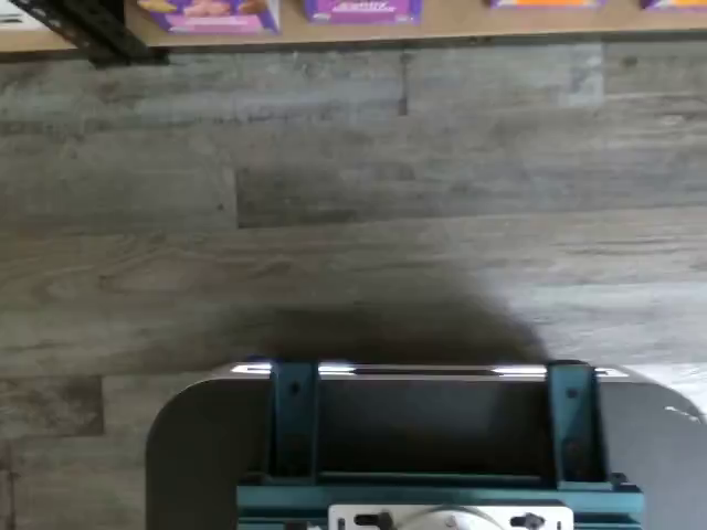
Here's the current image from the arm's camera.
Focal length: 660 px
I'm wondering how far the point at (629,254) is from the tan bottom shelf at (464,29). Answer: 369 millimeters
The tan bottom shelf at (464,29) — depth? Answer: 839 millimeters
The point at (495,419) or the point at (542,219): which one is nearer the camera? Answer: the point at (495,419)
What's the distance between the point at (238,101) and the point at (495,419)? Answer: 570 millimeters
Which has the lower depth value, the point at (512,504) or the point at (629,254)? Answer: the point at (512,504)
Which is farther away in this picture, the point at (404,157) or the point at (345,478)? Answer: the point at (404,157)
